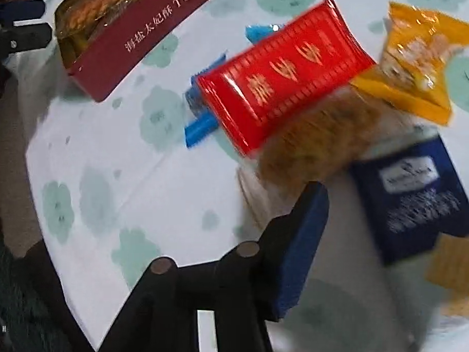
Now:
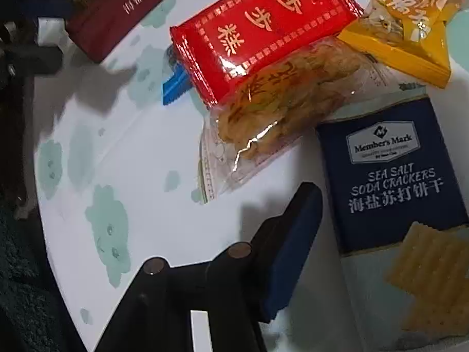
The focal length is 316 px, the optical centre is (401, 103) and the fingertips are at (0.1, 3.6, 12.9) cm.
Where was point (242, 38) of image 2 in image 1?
[271, 87]
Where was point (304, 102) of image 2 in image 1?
[341, 146]
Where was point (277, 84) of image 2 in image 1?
[316, 132]
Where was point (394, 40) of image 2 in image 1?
[404, 88]
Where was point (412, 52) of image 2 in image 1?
[420, 97]
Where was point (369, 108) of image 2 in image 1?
[394, 147]
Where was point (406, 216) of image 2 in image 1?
[433, 229]
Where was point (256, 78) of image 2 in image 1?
[295, 127]
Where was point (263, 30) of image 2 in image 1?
[289, 79]
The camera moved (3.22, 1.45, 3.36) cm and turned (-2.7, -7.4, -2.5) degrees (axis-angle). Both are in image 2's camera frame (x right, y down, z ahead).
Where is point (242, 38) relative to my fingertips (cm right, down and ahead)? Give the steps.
Same point in image 1: (271, 87)
Lens distortion: too large to triangulate
Estimated depth: about 15.5 cm
Right of the camera: about -8.7 cm
Down from the camera: about -3.6 cm
Offset = (right, down, depth) - fingertips = (-8.7, -3.6, 15.5) - (0.1, 3.6, 12.9) = (-8.8, -7.2, 2.6) cm
Would closing now pinch that exact spot? no
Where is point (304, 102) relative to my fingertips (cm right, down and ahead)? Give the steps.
Same point in image 1: (341, 146)
Lens distortion: small
Without the rotation = (341, 146) rotated by (2.7, 7.4, 2.5) degrees = (381, 129)
Parallax in x = 381 - 304 = 77 px
Pixels from centre = 381 - 401 = -20 px
Depth = (focal length * move right - pixels from centre * move ahead) / parallax = (316 * 3.22 - (-20) * 3.36) / 77 = (1017.52 - (-67.2)) / 77 = 1084.72 / 77 = 14.1 cm
Right of the camera: about -4.5 cm
Down from the camera: about -0.1 cm
Offset = (right, down, depth) - fingertips = (-4.5, -0.1, 14.1) - (0.1, 3.6, 12.9) = (-4.6, -3.7, 1.2) cm
Would closing now pinch that exact spot? no
